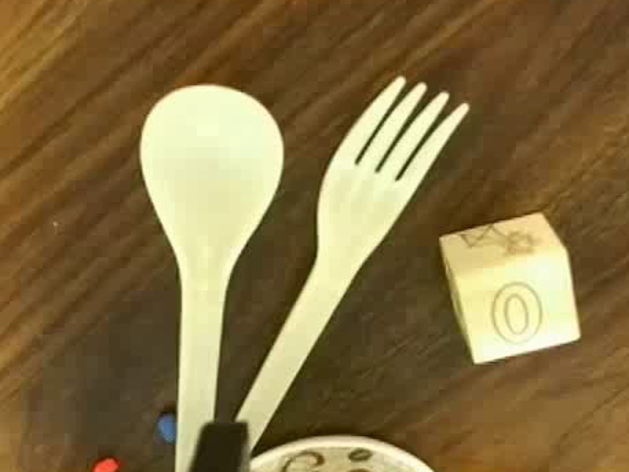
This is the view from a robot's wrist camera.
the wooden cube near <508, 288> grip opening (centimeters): 3.3
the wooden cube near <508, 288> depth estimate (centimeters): 27.3
